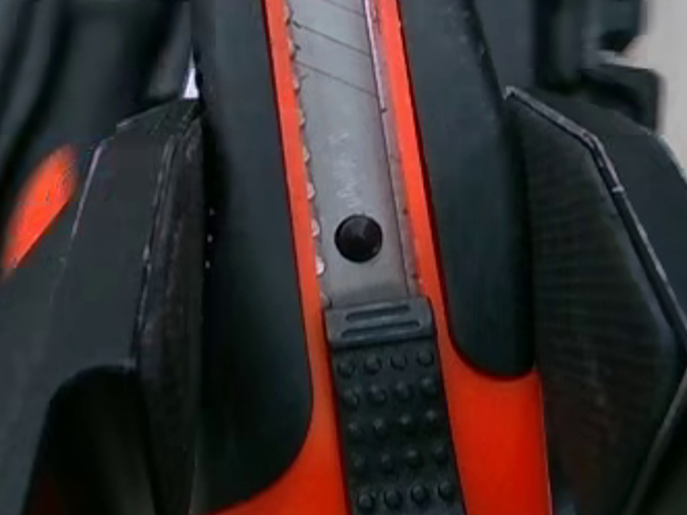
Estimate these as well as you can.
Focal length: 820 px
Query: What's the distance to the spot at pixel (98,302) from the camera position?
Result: 6.0 cm
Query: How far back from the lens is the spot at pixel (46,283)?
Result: 6.2 cm
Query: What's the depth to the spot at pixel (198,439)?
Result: 8.1 cm
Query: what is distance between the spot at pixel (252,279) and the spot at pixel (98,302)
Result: 2.5 cm
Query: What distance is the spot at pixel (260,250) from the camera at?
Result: 8.4 cm
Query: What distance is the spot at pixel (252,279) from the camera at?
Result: 8.3 cm
